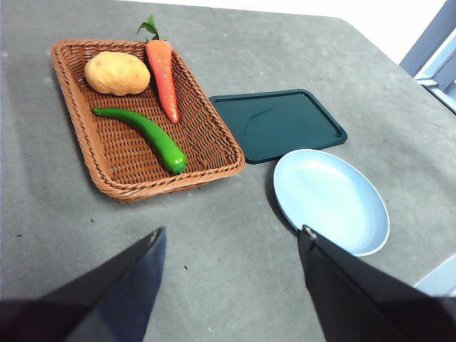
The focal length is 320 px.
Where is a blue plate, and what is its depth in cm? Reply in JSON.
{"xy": [331, 200], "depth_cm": 53.4}
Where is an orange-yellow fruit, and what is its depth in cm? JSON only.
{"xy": [115, 72], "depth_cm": 46.6}
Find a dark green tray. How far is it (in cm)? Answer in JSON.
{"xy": [277, 122], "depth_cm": 61.7}
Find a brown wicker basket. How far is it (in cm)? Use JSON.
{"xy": [80, 138], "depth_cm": 36.8}
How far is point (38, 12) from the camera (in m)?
0.592
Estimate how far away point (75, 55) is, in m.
0.481
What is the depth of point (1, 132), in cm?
41.0
